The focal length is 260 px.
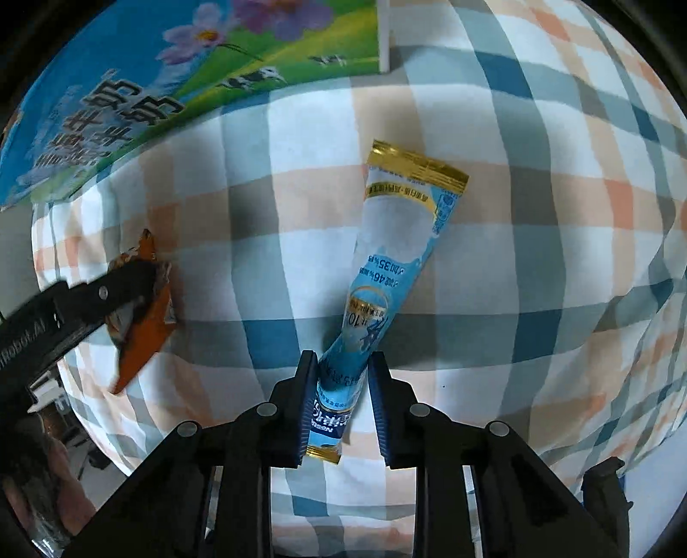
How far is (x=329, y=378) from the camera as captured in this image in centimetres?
11.7

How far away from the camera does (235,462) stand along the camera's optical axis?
46 mm

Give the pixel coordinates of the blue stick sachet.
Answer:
(386, 279)

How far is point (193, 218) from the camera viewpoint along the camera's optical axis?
138 millimetres

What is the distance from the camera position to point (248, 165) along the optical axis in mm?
126

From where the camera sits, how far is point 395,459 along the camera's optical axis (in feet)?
0.182

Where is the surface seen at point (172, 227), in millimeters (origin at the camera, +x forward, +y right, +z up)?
(141, -108, 41)

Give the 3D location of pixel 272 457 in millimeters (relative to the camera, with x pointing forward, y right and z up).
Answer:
(55, -17, -41)

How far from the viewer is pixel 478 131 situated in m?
0.105

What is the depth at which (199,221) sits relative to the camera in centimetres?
13.8

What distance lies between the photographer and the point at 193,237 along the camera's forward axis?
0.141 metres

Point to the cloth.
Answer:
(536,214)

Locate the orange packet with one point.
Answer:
(145,338)
